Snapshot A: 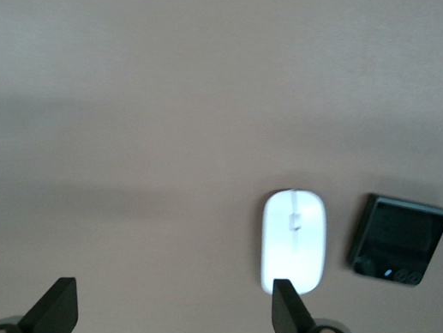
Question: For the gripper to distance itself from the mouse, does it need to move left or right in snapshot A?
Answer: left

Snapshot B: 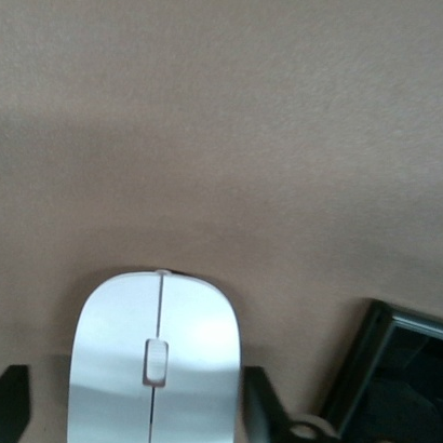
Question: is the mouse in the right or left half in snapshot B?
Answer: left

